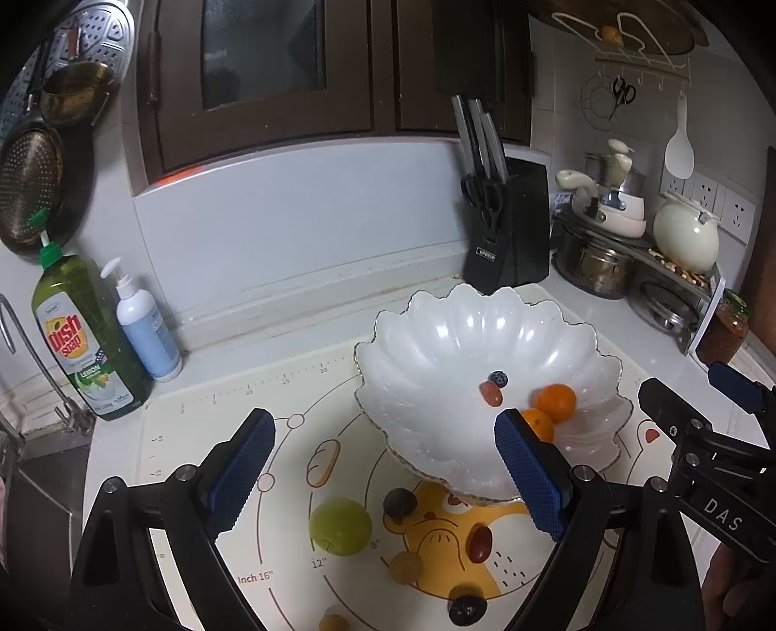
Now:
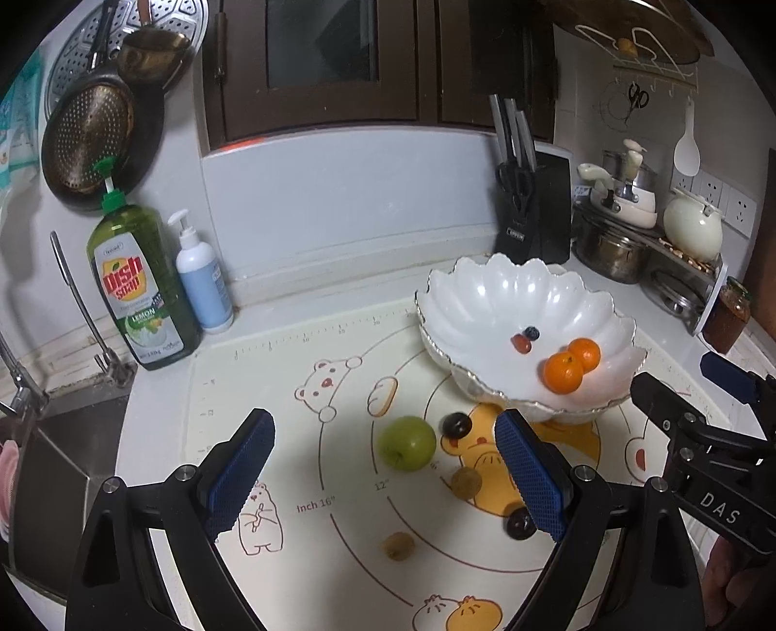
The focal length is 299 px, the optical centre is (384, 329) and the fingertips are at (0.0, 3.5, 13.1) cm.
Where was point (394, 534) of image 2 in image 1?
[331, 616]
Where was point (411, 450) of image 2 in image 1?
[339, 539]
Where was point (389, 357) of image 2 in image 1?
[333, 414]
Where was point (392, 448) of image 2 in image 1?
[321, 534]
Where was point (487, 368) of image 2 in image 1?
[443, 428]
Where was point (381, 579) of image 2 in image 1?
out of view
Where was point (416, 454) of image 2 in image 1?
[346, 542]
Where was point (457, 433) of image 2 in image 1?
[399, 511]
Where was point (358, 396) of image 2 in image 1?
[298, 461]
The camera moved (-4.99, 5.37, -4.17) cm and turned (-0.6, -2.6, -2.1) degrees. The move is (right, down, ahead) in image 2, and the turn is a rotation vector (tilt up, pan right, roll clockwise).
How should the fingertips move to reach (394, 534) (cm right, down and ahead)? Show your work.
In image 1: (331, 616)
Lens distortion: too large to triangulate
Depth by eye ≈ 18.3 cm
Right of the camera ≈ 0.8 cm
Down from the camera ≈ 15.1 cm
From the fingertips = (right, down, depth) - fingertips = (0.8, 15.1, 18.3) - (0.0, 3.5, 13.1) = (0.8, 11.6, 5.2) cm
Between the fingers? no
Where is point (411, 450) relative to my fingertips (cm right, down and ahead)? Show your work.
In image 1: (339, 539)
Lens distortion: too large to triangulate
Depth by eye ≈ 21.9 cm
Right of the camera ≈ 2.1 cm
Down from the camera ≈ 9.4 cm
From the fingertips = (right, down, depth) - fingertips = (2.1, 9.4, 21.9) - (0.0, 3.5, 13.1) = (2.1, 5.9, 8.8) cm
Between the fingers? no
